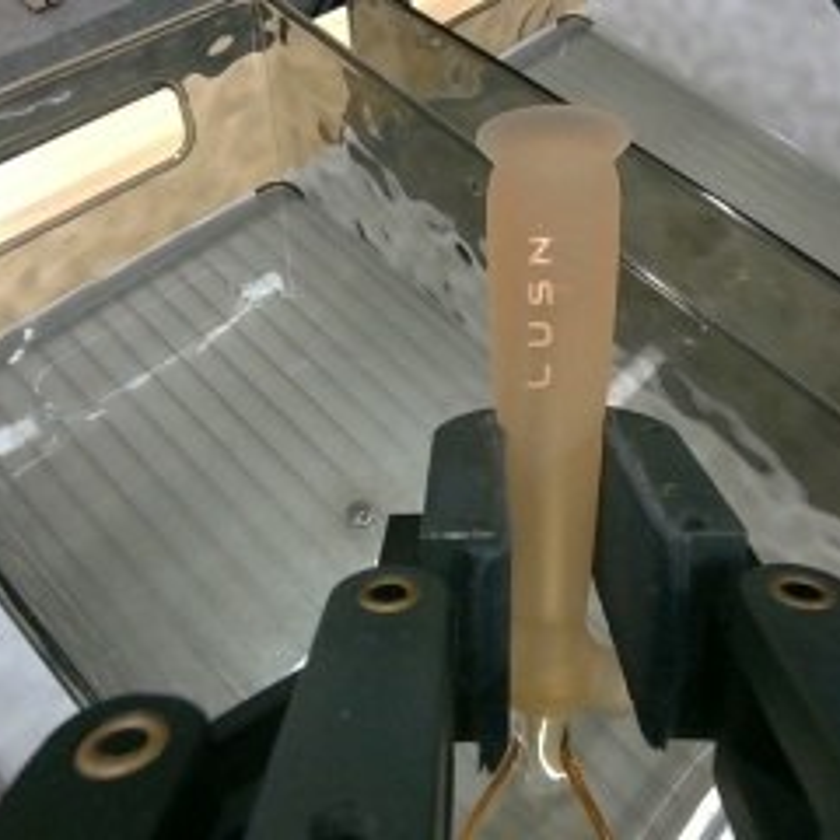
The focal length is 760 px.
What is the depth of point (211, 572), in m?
0.21
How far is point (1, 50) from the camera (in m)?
1.37
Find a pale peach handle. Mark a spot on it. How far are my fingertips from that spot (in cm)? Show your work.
Where the fingertips would meet: pixel (550, 471), depth ≈ 11.4 cm
Pale peach handle: pixel (554, 278), depth ≈ 8.0 cm
Ahead = object depth − fingertip depth = 8.0 − 11.4 = -3.4 cm
Right of the fingertips ≈ -0.2 cm
Down from the fingertips ≈ -2.3 cm
Straight-line distance = √(ahead² + right² + down²) = √((-3.4)² + (-0.2)² + (-2.3)²) = 4.1 cm
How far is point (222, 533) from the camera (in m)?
0.22
